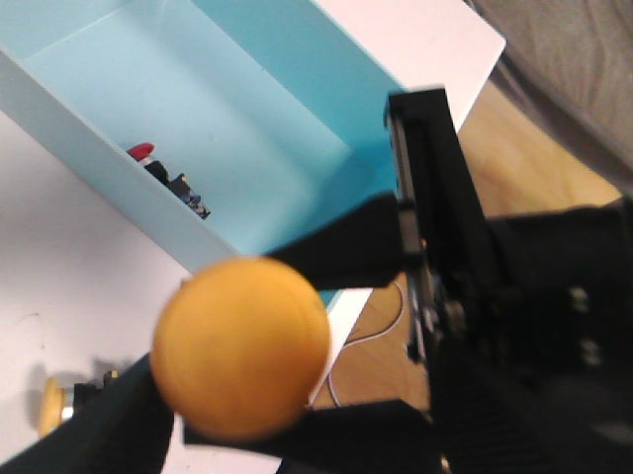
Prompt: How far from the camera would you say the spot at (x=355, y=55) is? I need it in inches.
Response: About 16.1 inches from the camera.

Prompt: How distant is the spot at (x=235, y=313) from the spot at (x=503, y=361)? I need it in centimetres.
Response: The distance is about 7.3 centimetres.

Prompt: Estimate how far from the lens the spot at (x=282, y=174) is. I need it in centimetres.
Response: Roughly 45.4 centimetres from the viewpoint.

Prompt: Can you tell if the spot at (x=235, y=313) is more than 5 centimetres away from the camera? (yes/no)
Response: yes

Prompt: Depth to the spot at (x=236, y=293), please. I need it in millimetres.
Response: 105 millimetres, roughly.

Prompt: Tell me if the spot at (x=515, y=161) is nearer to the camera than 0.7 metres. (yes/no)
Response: no

